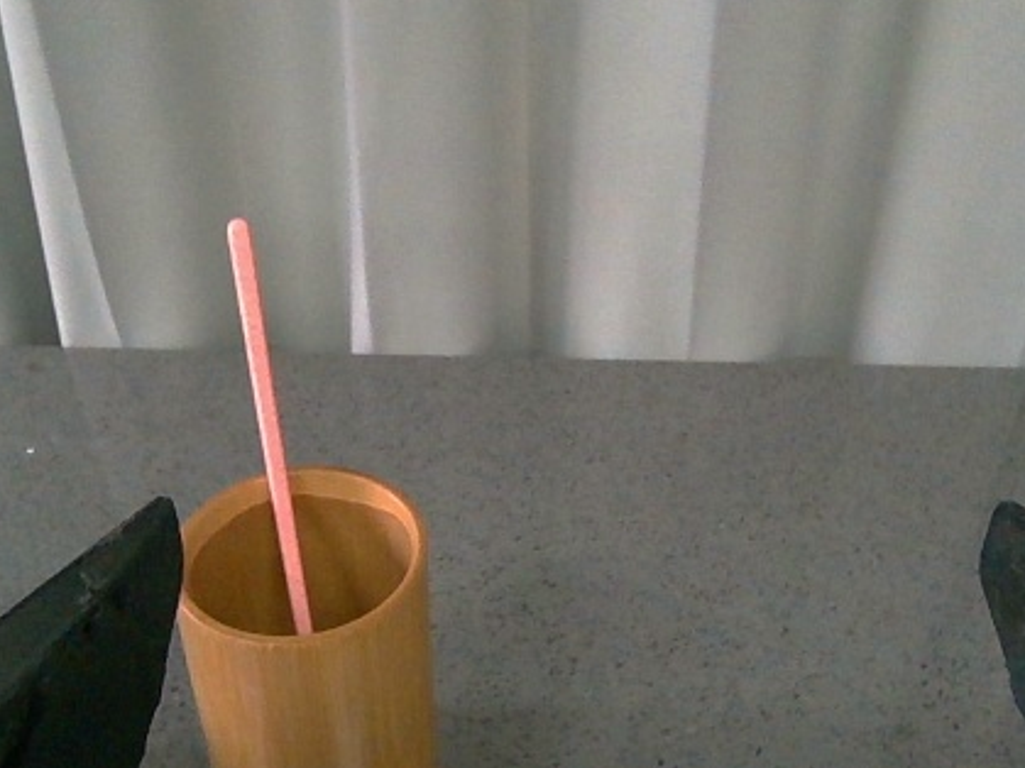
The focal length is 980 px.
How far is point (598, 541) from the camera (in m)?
0.496
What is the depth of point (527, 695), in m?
0.414
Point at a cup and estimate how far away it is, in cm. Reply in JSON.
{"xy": [316, 722], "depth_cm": 29.2}
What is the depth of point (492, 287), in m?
0.641
